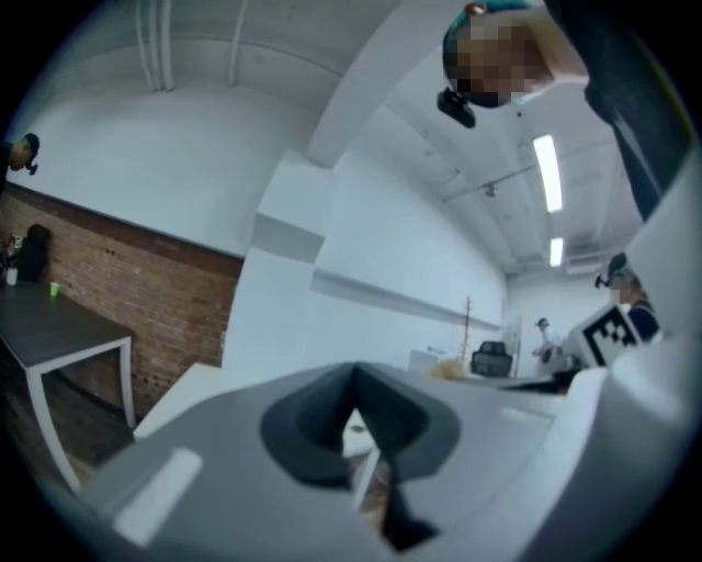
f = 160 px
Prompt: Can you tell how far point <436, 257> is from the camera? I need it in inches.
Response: ~70.8 in

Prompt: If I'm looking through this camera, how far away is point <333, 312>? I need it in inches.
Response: ~49.2 in

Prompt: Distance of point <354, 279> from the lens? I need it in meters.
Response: ~1.201 m

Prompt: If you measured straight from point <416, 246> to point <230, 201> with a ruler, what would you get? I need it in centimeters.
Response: ~162.6 cm

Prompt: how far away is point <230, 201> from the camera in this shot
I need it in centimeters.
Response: ~84.2 cm

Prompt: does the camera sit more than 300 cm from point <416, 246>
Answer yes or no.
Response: no

